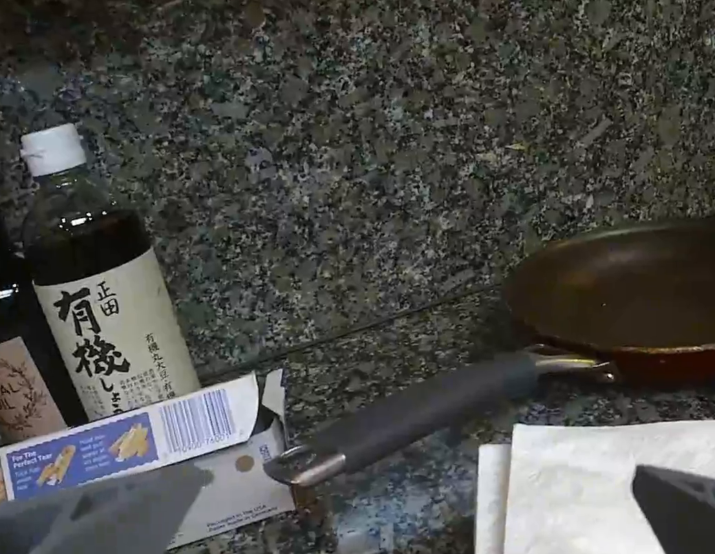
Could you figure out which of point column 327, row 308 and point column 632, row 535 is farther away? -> Point column 327, row 308.
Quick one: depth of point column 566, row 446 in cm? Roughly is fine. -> 26 centimetres.
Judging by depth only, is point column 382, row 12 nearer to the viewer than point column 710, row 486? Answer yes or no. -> No.
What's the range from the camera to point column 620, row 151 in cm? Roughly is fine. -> 55 centimetres.
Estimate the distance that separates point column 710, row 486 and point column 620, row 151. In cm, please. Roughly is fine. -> 51 centimetres.
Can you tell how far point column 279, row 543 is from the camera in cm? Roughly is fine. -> 32 centimetres.
